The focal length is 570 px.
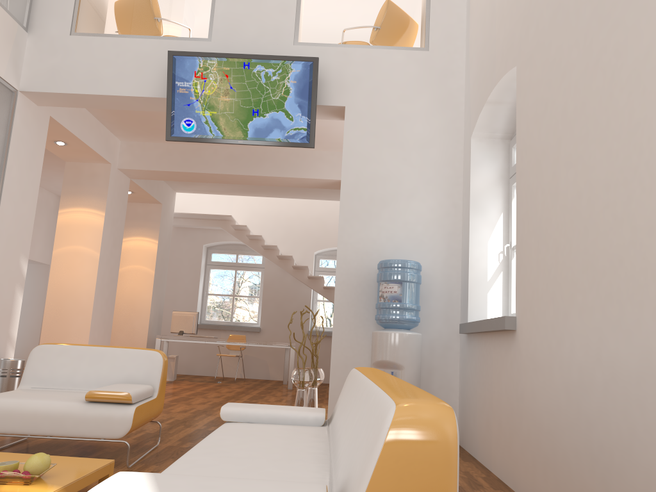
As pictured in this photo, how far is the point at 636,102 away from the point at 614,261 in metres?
0.60

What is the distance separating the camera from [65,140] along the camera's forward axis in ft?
22.5

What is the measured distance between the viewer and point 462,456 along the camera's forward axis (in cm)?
425

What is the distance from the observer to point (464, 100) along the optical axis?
5.35 meters

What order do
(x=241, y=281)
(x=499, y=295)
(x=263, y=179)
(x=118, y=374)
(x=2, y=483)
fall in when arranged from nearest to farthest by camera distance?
(x=2, y=483), (x=118, y=374), (x=499, y=295), (x=263, y=179), (x=241, y=281)

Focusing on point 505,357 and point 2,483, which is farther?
point 505,357

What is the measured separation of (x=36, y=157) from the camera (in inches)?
230

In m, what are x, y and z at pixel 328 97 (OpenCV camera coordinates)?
(0.00, -1.41, 5.39)

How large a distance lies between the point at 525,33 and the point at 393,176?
195 centimetres

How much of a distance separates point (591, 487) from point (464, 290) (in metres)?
2.69

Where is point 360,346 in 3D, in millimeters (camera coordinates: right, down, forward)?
(284, 886, 4988)

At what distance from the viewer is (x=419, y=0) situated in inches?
219

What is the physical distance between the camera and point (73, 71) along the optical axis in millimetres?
5495

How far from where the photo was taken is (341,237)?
516cm

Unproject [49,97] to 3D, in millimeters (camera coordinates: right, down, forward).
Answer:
(-2746, -1460, 5591)

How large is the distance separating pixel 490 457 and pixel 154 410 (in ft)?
7.41

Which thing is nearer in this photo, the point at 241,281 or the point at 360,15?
the point at 360,15

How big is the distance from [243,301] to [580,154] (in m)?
11.6

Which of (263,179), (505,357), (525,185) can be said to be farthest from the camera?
(263,179)

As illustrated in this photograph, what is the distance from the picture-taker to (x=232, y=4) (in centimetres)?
558

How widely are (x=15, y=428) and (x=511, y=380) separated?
288 centimetres

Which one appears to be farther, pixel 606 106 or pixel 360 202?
pixel 360 202

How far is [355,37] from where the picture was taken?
5.52m
